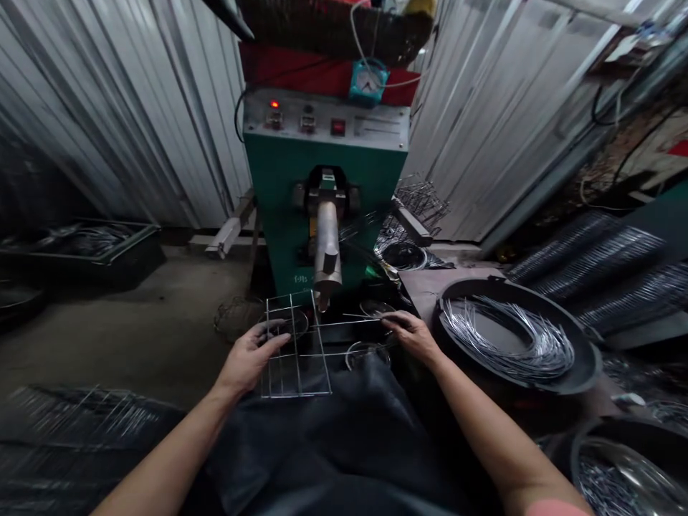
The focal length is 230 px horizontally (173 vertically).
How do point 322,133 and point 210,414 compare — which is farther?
point 322,133

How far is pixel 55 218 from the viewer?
1676 millimetres

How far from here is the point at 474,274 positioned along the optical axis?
873mm

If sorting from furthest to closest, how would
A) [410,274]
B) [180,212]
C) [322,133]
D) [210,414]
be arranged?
1. [180,212]
2. [410,274]
3. [322,133]
4. [210,414]

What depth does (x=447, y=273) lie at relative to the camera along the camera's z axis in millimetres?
865

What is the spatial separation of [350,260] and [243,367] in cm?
61.6

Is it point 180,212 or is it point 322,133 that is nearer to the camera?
point 322,133

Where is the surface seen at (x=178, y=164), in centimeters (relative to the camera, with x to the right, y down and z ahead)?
(-74.2, -55.5, 107.4)

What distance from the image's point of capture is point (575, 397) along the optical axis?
501 millimetres

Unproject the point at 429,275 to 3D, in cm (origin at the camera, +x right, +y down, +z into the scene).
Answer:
(32.1, 8.8, 83.7)

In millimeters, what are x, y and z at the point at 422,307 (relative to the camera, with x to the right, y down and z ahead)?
(248, 207, 700)

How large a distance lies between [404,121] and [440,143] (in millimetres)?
702

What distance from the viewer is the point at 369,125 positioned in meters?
0.497

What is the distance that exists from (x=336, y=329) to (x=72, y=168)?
1.531m

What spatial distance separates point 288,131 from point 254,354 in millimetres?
546

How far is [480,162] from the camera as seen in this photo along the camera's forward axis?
3.855 ft

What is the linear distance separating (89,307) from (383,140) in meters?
1.629

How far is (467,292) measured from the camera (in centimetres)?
73.1

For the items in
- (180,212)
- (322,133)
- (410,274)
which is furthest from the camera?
(180,212)

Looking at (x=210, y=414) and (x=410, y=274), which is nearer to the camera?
(x=210, y=414)

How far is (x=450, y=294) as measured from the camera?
0.727m

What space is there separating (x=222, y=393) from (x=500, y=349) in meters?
0.639

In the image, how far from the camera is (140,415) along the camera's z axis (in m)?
0.560
